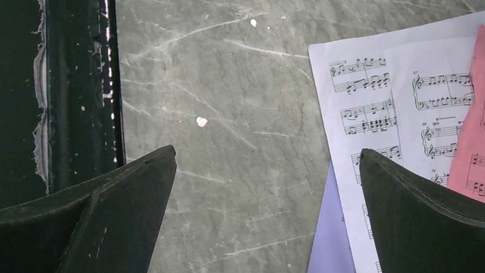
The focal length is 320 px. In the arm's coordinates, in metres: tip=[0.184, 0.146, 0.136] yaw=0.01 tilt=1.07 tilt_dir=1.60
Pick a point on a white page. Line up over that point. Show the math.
White page: pixel (429, 65)
Where the gripper would land: (276, 168)
Offset right in the picture: about 0.138 m
Offset up in the picture: about 0.091 m
Picture right, in the arm's axes = (cos(yaw), sin(yaw)) = (cos(0.01), sin(0.01)) = (1.000, 0.010)
Picture up, in the arm's axes = (-sin(yaw), cos(yaw)) = (-0.010, 1.000)
Move = offset right * picture right + offset up * picture up = 0.138 * (1.000, 0.010) + 0.091 * (-0.010, 1.000) = (0.137, 0.092) m
Target = tip + move = (0.184, 0.146) + (0.137, 0.092) = (0.321, 0.238) m
Distance to move = sqrt(0.137^2 + 0.092^2) = 0.165 m
Lined up before the move (within 0.02 m)? 0.165 >= 0.02, so no
